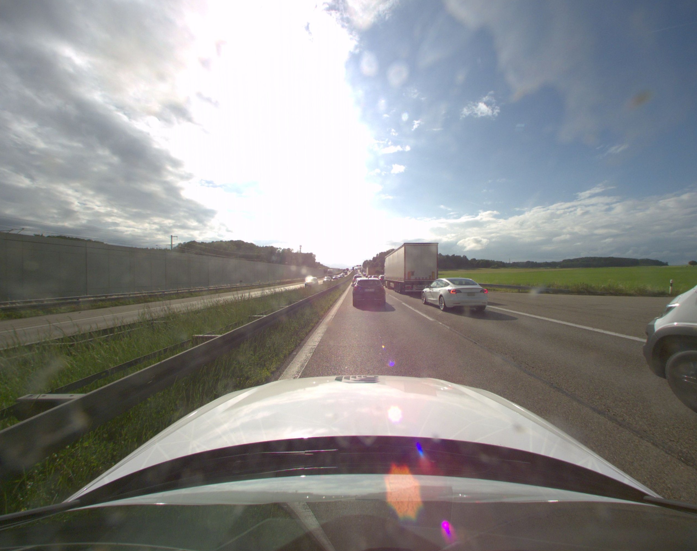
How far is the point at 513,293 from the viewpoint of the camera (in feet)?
72.4

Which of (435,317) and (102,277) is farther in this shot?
(102,277)

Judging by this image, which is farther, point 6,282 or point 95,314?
point 6,282

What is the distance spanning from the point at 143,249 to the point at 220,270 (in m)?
17.6

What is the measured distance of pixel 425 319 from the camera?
9086 mm

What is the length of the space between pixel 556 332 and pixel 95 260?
35.2m

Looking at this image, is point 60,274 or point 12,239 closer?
point 12,239

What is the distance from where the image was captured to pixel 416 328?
7.52m

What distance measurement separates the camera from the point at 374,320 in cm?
939

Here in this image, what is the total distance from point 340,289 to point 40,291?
2377cm

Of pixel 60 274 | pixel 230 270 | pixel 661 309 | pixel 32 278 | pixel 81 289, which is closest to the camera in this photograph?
pixel 661 309

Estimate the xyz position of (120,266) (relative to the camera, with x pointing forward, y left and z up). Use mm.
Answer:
(28483, 23925, 937)

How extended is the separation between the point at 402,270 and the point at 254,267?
51414mm

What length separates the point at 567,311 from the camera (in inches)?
412

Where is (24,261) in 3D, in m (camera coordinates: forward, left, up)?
(20.42, 24.21, 1.05)

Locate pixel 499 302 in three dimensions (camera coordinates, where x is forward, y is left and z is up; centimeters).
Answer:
(1425, -822, -145)

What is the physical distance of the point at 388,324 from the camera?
8.34 metres

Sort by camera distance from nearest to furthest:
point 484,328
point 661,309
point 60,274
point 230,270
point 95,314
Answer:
point 661,309 < point 484,328 < point 95,314 < point 60,274 < point 230,270

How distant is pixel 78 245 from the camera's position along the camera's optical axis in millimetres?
24301

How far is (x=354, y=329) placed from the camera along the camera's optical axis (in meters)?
7.64

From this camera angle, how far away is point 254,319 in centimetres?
536

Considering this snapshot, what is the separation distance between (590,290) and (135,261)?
143 ft

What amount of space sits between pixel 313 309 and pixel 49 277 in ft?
85.3
